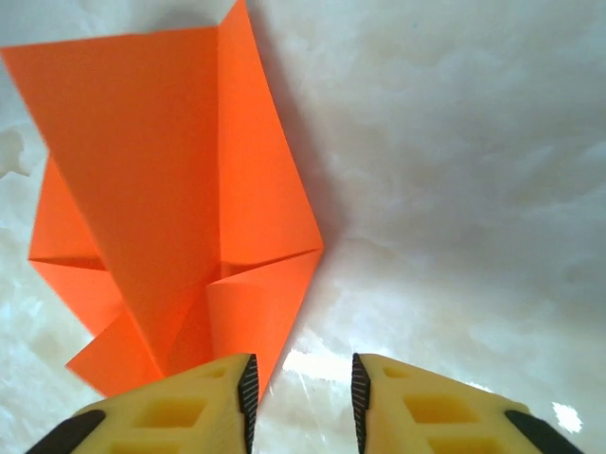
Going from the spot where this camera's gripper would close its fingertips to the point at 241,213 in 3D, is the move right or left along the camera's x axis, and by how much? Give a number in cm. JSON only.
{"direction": "left", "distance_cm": 2.6}

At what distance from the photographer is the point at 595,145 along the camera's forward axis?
11.1cm

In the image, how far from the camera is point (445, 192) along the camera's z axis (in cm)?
12.8

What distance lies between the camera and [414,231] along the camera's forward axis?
133 mm

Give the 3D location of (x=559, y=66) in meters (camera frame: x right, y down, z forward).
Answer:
(0.078, -0.050, 0.112)

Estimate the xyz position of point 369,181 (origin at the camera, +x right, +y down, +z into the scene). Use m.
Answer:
(0.025, -0.018, 0.138)

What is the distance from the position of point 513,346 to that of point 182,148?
0.455 feet

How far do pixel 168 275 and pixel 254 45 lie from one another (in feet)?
0.312

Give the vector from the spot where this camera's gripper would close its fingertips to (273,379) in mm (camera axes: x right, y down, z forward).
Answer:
(-14, 30, 69)

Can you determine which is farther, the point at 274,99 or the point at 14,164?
the point at 14,164

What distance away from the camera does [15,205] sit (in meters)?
0.216

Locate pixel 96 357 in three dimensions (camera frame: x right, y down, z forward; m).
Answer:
(-0.082, 0.050, 0.146)

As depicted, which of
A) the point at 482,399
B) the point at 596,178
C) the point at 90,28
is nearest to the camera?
the point at 482,399

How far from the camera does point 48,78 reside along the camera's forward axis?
11.0 cm

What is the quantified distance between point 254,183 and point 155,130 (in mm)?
41

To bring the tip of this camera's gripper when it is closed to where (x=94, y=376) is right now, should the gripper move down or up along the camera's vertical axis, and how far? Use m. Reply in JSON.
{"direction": "down", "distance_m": 0.022}

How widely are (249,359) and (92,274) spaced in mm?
104

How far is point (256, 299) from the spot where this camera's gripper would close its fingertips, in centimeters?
6.0

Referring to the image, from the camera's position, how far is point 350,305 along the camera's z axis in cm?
14.5

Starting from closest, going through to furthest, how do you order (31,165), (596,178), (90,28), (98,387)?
(596,178)
(98,387)
(90,28)
(31,165)

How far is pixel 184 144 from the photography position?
0.143 meters

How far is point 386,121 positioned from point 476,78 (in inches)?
1.24

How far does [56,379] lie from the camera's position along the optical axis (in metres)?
0.218

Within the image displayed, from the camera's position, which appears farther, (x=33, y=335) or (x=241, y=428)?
(x=33, y=335)

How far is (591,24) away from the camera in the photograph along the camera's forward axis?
0.356 ft

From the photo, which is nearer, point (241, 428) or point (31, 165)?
point (241, 428)

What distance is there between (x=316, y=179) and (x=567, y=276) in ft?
0.297
